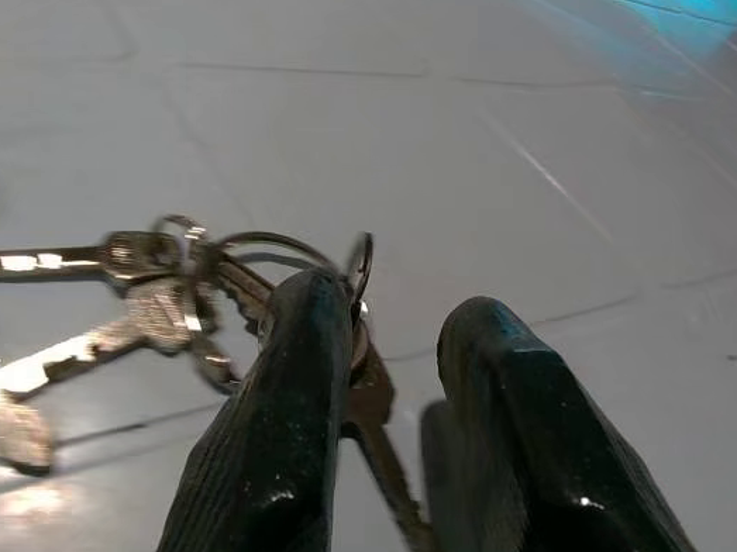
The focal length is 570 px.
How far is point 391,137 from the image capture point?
189mm

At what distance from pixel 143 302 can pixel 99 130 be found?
0.057 meters

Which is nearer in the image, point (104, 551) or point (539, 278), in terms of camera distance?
point (104, 551)

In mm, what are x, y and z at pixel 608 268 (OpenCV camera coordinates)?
(76, -2, 185)

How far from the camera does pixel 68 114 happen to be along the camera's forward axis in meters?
0.141

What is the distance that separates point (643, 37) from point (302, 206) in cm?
32.9

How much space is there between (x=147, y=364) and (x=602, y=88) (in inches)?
10.48

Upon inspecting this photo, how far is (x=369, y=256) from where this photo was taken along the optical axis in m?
0.137

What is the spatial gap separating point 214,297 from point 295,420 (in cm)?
5.9

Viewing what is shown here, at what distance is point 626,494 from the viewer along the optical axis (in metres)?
0.061

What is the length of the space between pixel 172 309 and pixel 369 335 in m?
0.044

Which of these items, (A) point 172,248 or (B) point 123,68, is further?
(B) point 123,68

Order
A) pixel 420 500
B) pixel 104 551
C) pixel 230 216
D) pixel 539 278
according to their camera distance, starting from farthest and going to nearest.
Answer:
pixel 539 278 > pixel 230 216 > pixel 420 500 > pixel 104 551

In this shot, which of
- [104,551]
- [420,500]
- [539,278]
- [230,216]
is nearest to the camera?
[104,551]

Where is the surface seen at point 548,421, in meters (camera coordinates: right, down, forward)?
(0.021, 0.017, 0.067)

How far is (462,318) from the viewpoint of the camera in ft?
0.313

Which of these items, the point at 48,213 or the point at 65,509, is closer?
the point at 65,509

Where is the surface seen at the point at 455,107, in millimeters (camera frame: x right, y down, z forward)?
(33, -64, 220)

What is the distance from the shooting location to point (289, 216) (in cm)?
14.4

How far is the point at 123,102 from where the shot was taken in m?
0.152

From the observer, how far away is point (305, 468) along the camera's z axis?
61 millimetres

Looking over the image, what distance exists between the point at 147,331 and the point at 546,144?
0.175m

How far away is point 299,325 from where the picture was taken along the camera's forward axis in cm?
8.8
